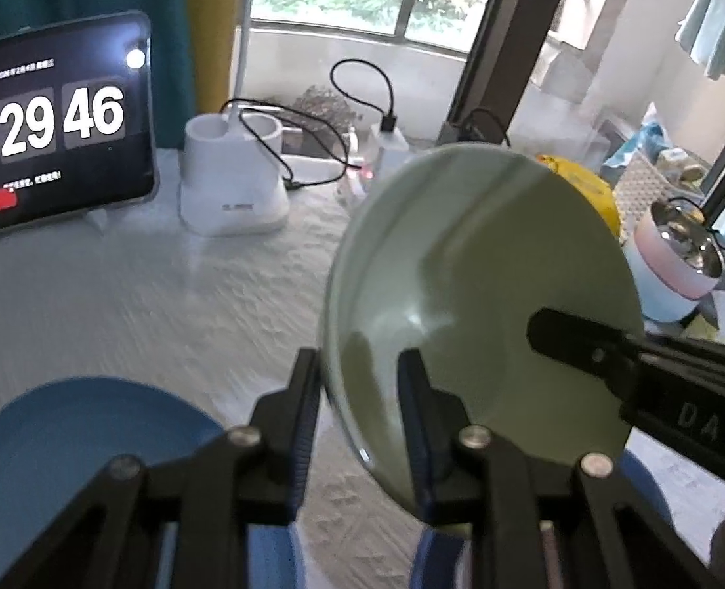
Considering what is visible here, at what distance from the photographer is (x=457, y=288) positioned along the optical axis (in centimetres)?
15.9

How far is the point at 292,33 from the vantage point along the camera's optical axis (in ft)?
4.880

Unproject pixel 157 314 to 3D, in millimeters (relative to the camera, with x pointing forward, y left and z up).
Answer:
(269, 151, -17)

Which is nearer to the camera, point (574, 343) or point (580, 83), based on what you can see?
point (574, 343)

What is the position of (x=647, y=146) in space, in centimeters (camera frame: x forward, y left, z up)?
(40.7, -38.1, 18.7)

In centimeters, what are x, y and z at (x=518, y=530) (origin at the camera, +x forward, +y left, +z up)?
(5.5, -2.6, -4.0)

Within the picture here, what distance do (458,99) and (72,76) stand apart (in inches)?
19.49

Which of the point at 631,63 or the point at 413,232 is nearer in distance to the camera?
the point at 413,232

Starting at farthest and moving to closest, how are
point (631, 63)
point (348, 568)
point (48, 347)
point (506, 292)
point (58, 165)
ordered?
point (631, 63) → point (58, 165) → point (48, 347) → point (348, 568) → point (506, 292)

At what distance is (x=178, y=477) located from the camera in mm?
71

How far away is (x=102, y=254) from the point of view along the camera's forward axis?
286 millimetres

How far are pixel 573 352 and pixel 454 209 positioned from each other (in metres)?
0.068

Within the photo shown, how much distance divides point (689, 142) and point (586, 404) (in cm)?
244.3

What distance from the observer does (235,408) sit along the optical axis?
0.243 metres

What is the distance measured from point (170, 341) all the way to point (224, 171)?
0.159 metres

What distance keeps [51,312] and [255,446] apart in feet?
0.884

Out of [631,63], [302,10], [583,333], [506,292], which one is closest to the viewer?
[583,333]

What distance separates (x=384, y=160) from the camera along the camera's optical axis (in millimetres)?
346

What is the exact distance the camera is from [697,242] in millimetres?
336

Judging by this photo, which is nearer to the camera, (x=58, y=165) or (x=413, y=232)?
(x=413, y=232)

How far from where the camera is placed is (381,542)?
0.685 feet

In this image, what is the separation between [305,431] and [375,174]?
1.006 ft

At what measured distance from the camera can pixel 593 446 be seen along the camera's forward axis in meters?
0.116
